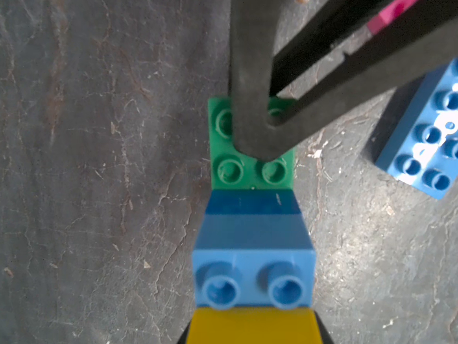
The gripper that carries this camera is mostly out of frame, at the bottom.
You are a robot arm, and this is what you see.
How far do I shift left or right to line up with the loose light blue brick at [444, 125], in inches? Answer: 3.7 inches to the right.
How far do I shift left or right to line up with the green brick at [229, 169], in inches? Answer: 0.3 inches to the left.
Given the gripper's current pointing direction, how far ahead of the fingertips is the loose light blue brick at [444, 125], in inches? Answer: Close to 2.5 inches.
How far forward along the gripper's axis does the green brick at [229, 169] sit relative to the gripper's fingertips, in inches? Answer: That'd be 1.0 inches.
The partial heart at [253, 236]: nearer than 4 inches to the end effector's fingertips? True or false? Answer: true
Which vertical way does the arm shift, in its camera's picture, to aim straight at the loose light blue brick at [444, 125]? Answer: That's a move up.
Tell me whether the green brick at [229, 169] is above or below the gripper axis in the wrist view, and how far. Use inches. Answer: Offset is 1.9 inches up.
